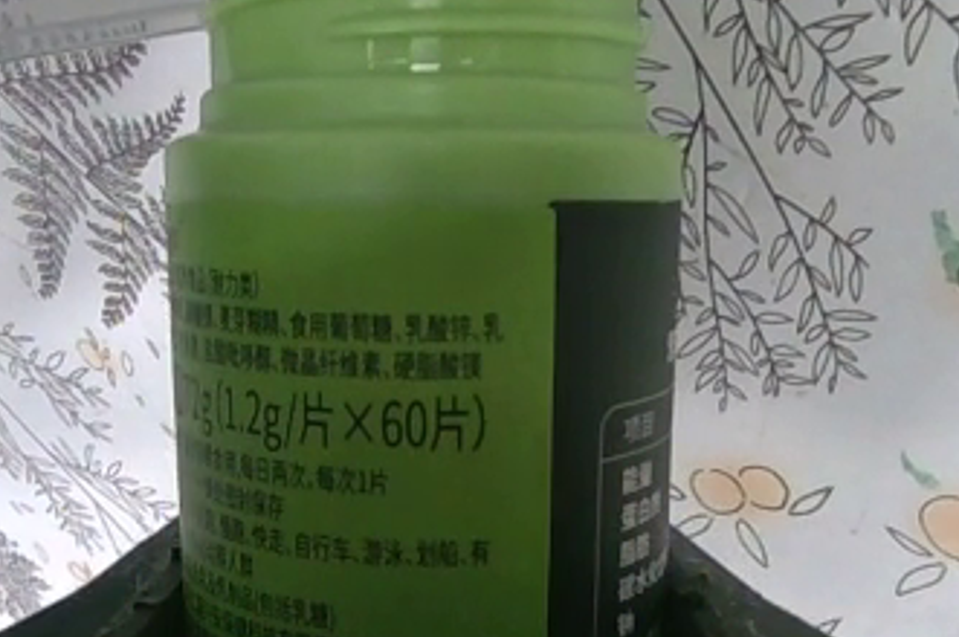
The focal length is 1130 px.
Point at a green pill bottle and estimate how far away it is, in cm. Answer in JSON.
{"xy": [427, 192], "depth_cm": 8.7}
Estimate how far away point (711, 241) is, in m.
0.16
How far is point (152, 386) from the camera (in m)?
0.25
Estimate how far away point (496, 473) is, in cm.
9.1
